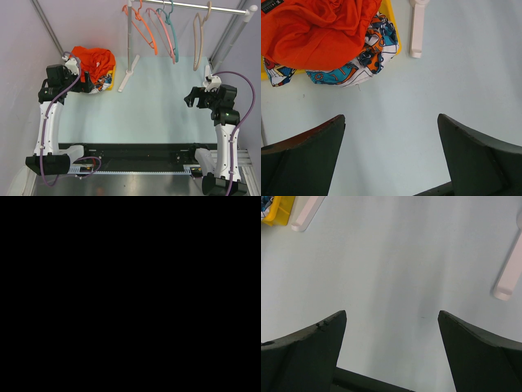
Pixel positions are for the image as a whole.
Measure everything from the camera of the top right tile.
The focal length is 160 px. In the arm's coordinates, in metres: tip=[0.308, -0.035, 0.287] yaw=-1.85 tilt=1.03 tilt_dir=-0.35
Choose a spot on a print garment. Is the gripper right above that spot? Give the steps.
Print garment: pixel (368, 57)
Where the gripper would land: (379, 121)
Offset right in the image ≈ -0.030 m
Offset up in the image ≈ 0.141 m
Image right, in the arm's axes = (cos(yaw), sin(yaw)) = (cos(-1.85), sin(-1.85)) = (-0.276, -0.961)
Image up, in the arm's axes = (-sin(yaw), cos(yaw)) = (0.961, -0.276)
Move = offset right * image right + offset up * image up = -0.030 * (-0.276, -0.961) + 0.141 * (0.961, -0.276) = (0.144, -0.010) m
New position = tip + move = (0.308, -0.035) + (0.144, -0.010) = (0.452, -0.045) m
Length of the move = sqrt(0.144^2 + (-0.010)^2) = 0.144 m
Lined up (within 0.02 m)? 0.144 >= 0.02, so no
